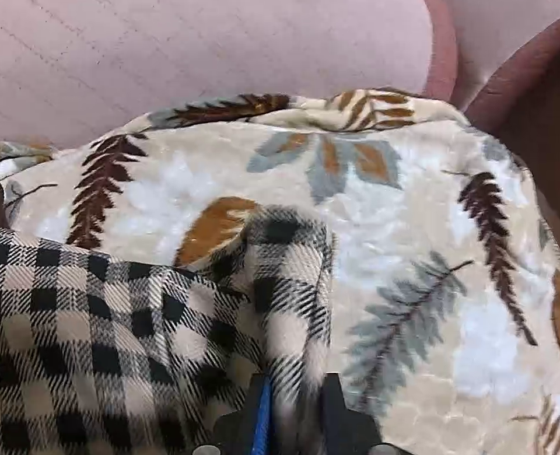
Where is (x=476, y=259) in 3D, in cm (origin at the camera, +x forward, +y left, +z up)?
(34.2, -20.8, -2.8)

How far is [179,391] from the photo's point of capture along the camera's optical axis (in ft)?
0.454

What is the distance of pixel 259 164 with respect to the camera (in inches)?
13.18

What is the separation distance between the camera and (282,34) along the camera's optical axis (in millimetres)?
335

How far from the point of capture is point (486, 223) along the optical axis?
0.377 m

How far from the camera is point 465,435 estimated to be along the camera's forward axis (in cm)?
22.3

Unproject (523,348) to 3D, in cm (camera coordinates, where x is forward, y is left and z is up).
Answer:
(28.9, -24.7, -11.2)

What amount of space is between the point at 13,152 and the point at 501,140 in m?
0.729

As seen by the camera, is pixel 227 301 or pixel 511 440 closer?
pixel 227 301

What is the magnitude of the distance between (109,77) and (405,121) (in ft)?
1.076

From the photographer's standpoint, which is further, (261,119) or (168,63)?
(261,119)

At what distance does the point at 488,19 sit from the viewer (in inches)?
17.96

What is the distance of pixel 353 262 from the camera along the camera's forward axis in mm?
295

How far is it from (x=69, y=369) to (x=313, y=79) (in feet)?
1.176

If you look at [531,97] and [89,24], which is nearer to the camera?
[89,24]

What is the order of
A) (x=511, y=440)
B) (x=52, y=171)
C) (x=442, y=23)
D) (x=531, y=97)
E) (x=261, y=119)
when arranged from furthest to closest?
(x=531, y=97) → (x=442, y=23) → (x=261, y=119) → (x=52, y=171) → (x=511, y=440)

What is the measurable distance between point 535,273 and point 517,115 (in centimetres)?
35.3

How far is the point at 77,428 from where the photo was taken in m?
0.110

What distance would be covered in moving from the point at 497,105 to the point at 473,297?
15.89 inches

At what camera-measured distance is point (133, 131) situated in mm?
325

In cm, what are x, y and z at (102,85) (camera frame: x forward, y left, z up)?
(28.9, 16.3, 13.8)

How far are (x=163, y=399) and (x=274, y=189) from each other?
0.721 feet

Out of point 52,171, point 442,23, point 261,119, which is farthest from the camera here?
point 442,23
